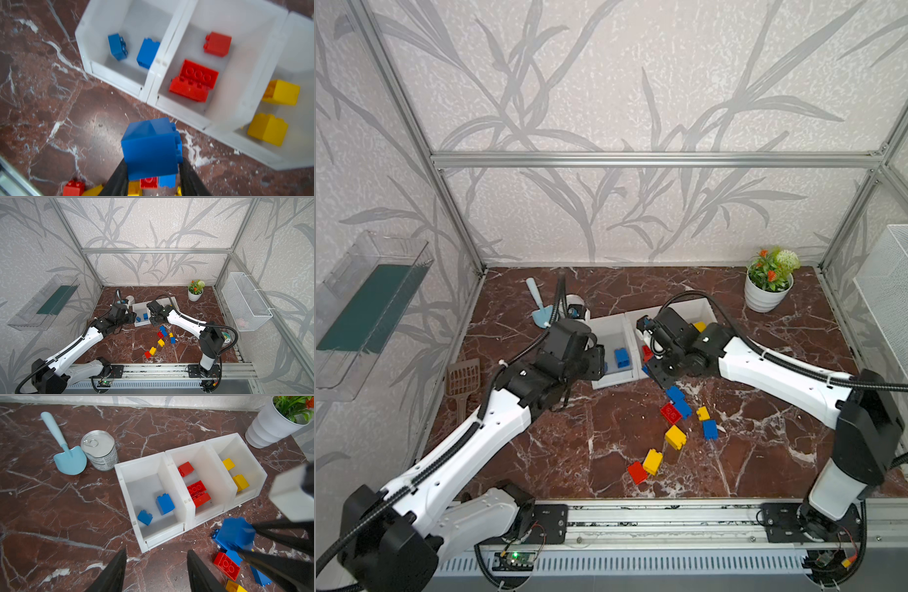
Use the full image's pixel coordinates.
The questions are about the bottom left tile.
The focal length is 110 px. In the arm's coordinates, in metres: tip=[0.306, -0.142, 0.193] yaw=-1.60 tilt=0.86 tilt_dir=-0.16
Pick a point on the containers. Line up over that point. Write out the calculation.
Containers: at (187, 504)
Spot straight below the gripper: (144, 548)
Gap right in the image: about 0.082 m
Gap up in the image: about 0.077 m
Image right, in the arm's axes = (cos(yaw), sin(yaw)) = (cos(-1.60), sin(-1.60)) = (-0.029, -1.000)
Image up, in the arm's axes = (-sin(yaw), cos(yaw)) = (1.000, -0.029)
Move = gap right * image right + gap up * image up = 0.082 * (-0.029, -1.000) + 0.077 * (1.000, -0.029) = (0.075, -0.084) m
Goal = tip + move = (0.306, -0.142) + (0.075, -0.084) = (0.381, -0.226) m
Distance to move = sqrt(0.075^2 + (-0.084)^2) = 0.113 m
Lined up before the move (within 0.02 m)? 0.113 >= 0.02, so no
